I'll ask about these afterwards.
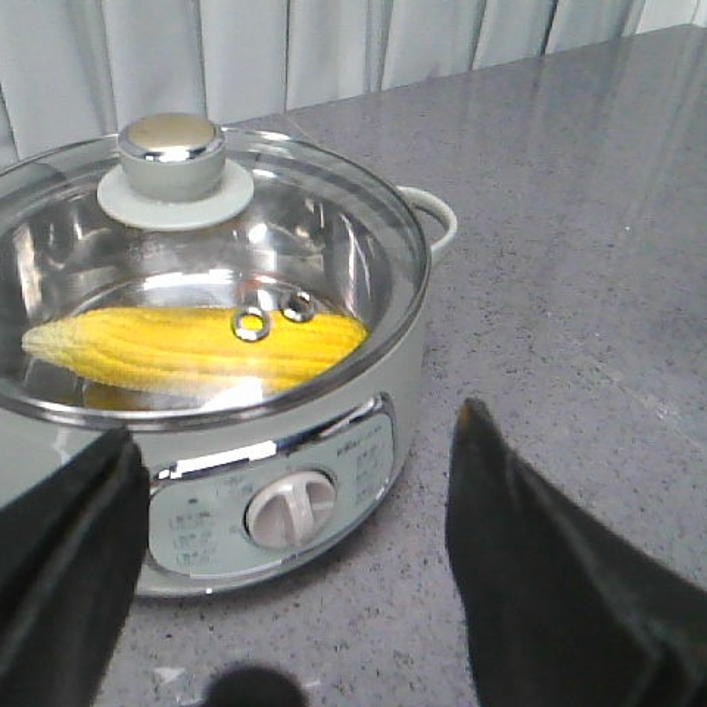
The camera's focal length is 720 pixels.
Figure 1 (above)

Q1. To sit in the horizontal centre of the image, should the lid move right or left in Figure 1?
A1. Right

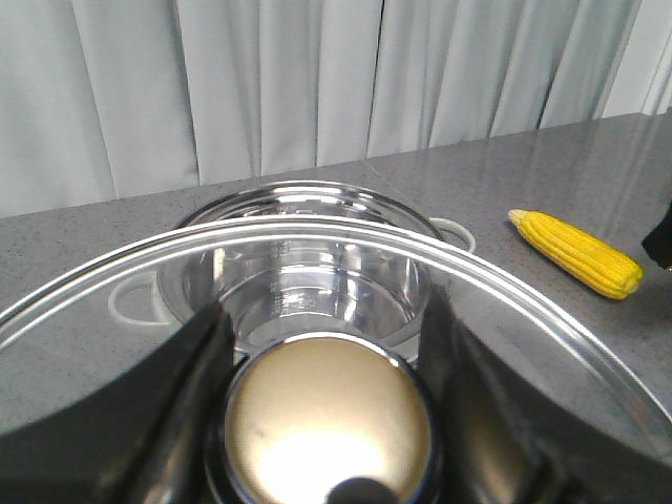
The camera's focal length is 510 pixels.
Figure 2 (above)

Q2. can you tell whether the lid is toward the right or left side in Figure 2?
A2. Left

